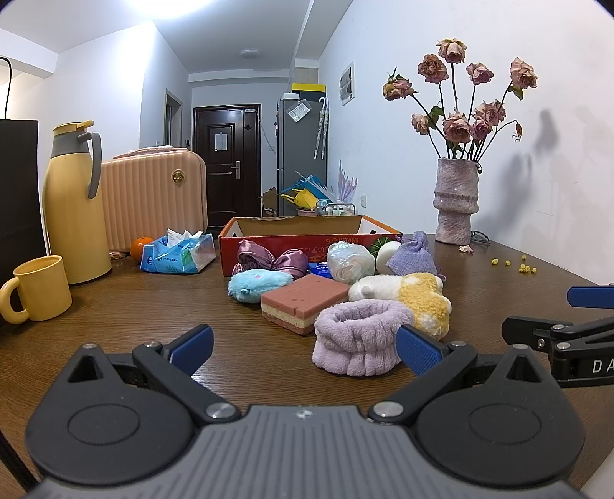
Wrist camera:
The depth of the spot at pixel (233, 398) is 0.21m.
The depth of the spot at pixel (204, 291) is 0.43m.
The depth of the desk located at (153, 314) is 0.34m.
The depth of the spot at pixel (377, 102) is 1.67m.
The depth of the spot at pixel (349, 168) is 2.35m.
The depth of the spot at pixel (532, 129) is 0.57m.
